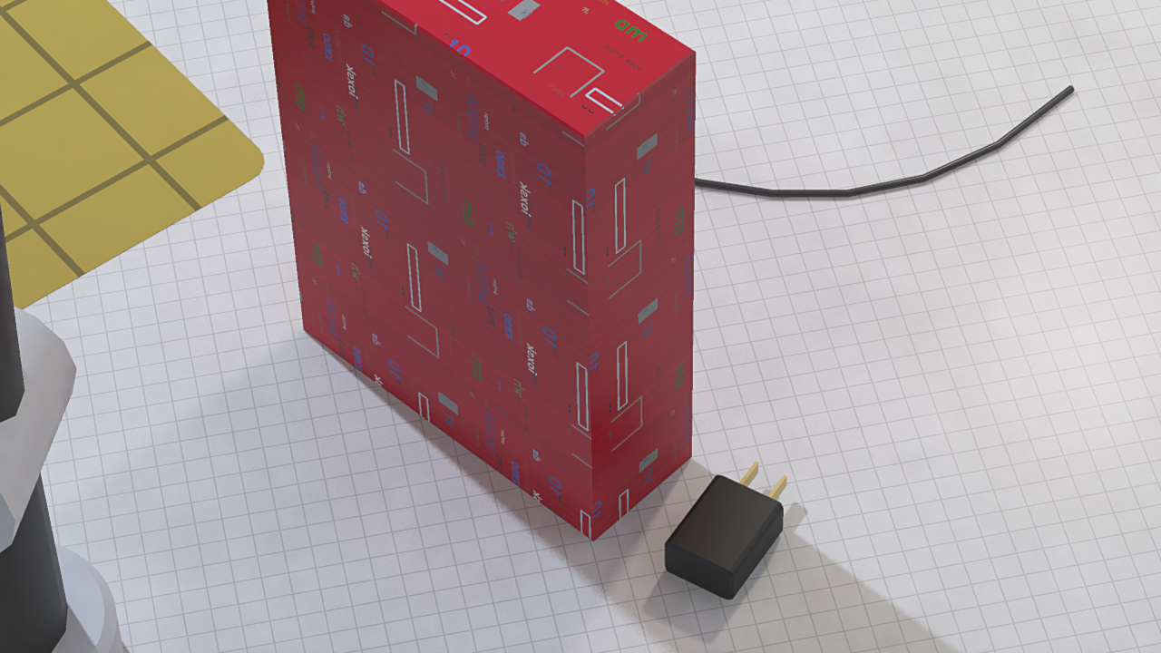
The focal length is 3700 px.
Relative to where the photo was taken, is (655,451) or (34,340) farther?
(655,451)

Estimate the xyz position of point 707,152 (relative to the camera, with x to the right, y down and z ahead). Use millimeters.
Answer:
(53, -73, 1563)

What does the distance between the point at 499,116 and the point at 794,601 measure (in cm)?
24.0

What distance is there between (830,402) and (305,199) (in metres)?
0.224

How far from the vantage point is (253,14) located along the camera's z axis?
162.3 centimetres

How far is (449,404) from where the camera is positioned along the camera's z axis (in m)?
1.446

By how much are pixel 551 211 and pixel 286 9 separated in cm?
13.4

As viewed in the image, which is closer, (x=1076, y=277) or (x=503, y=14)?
(x=503, y=14)

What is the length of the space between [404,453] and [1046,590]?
257 millimetres

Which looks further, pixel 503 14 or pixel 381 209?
pixel 381 209

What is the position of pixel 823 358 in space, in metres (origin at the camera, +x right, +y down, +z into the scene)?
(0.098, 0.013, 1.487)

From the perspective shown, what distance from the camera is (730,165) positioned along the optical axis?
1558 millimetres

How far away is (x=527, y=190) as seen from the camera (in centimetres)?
130.6

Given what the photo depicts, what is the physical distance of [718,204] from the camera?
1.544 metres

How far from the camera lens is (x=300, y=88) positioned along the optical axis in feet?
4.534

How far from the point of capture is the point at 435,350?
1428mm

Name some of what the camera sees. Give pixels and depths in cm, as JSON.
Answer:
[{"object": "box", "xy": [502, 228], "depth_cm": 133.4}]

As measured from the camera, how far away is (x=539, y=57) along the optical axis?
1.283 meters
